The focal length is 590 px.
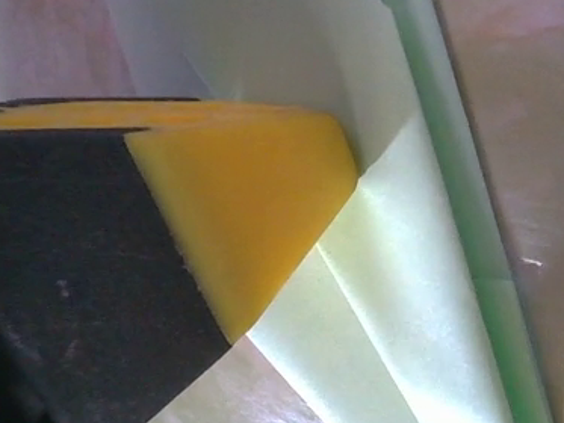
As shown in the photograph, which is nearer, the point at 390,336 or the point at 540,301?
the point at 540,301

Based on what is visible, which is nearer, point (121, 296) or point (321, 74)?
point (121, 296)

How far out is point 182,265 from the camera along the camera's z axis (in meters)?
0.086

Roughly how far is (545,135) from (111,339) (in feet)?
0.228

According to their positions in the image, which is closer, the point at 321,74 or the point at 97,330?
the point at 97,330

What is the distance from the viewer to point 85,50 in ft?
0.598

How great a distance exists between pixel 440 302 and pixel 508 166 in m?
0.029

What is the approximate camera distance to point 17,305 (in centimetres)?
8.7

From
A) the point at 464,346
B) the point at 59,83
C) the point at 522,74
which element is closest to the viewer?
the point at 522,74

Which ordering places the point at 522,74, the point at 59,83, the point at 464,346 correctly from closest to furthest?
the point at 522,74
the point at 464,346
the point at 59,83

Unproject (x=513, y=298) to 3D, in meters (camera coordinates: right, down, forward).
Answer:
(0.037, 0.014, 0.092)

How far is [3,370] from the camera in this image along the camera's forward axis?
0.098m

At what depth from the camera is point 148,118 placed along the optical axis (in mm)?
95

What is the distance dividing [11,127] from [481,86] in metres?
0.068

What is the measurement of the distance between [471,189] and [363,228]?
26 millimetres

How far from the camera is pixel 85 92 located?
0.192m

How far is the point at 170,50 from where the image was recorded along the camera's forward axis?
14.7cm

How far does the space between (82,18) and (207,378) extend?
0.116 m

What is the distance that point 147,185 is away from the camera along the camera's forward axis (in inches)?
3.27

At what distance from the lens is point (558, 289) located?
86 millimetres

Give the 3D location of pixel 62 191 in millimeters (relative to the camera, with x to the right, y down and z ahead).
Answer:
(-30, -3, 83)

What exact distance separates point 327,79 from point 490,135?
3.4 cm

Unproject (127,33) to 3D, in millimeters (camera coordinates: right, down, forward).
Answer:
(-40, -46, 160)
